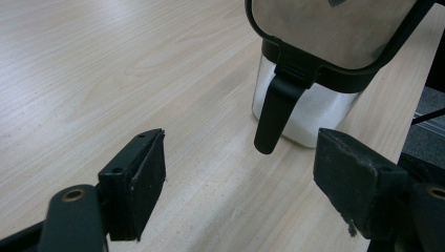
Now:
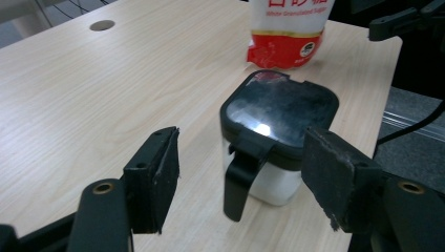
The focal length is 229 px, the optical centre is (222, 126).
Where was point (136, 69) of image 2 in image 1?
[161, 13]
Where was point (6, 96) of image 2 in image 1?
[25, 24]
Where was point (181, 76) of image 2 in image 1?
[208, 23]
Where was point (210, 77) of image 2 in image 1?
[239, 26]
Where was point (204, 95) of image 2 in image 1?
[232, 41]
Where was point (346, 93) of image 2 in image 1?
hidden
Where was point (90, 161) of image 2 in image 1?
[110, 89]
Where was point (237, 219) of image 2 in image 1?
[268, 152]
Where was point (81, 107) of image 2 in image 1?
[102, 41]
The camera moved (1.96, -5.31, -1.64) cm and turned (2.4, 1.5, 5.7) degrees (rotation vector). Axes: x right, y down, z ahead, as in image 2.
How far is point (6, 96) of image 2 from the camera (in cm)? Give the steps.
Match in image 1: (25, 24)
Lens distortion: small
With the camera's turn undone = (25, 24) rotated by (-2.4, -1.5, -5.7) degrees = (9, 53)
Disparity in y = 53 − 96 = -43 px
Pixels from centre = 53 − 126 = -73 px
Depth = (focal length × move down − pixels from centre × move ahead) / disparity = (229 × (-5.31) − (-73) × (-1.64)) / (-43) = (-1215.99 − 119.72) / (-43) = -1335.71 / (-43) = 31.1 cm
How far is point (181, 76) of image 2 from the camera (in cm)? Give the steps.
Match in image 1: (208, 23)
Lens distortion: small
With the camera's turn undone = (208, 23) rotated by (-2.4, -1.5, -5.7) degrees = (193, 36)
Disparity in y = 36 − 76 = -40 px
Pixels from centre = 36 − 126 = -90 px
Depth = (focal length × move down − pixels from centre × move ahead) / disparity = (229 × (-5.31) − (-90) × (-1.64)) / (-40) = (-1215.99 − 147.6) / (-40) = -1363.59 / (-40) = 34.1 cm
